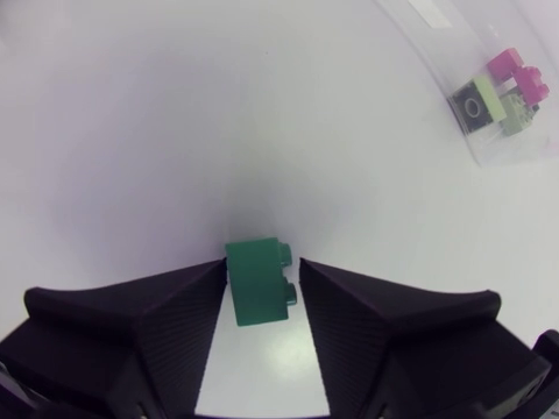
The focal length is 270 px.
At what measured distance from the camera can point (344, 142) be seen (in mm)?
134

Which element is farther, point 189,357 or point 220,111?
point 220,111

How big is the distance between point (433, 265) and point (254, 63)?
157mm

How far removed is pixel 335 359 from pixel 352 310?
0.028 metres

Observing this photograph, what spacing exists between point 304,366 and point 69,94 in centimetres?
20.7

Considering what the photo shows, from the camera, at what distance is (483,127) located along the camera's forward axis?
13.0cm

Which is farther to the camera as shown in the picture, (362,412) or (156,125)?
(156,125)

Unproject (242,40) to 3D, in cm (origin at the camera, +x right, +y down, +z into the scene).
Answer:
(-2.1, -9.9, 13.1)

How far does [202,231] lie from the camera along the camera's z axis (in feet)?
0.393

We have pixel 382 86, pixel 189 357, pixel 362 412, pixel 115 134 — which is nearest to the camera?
pixel 362 412

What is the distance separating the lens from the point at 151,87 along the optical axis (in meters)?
0.121

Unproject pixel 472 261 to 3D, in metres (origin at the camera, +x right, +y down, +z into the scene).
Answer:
(0.131, 0.037, 0.143)

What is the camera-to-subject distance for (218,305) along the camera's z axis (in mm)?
119

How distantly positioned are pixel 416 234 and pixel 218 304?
0.113 m

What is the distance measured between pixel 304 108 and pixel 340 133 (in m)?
0.023

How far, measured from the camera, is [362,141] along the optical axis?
136 millimetres

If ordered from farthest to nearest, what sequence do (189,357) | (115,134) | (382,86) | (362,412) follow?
(382,86) → (115,134) → (189,357) → (362,412)

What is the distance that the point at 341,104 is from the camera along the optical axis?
5.37 inches

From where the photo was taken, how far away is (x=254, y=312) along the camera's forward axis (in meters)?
0.092

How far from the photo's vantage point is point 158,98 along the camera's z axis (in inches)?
4.78

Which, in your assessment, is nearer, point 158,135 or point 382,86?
point 158,135

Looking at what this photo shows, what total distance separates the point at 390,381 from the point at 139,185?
0.420ft

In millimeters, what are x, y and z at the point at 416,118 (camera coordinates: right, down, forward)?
(87, -56, 144)
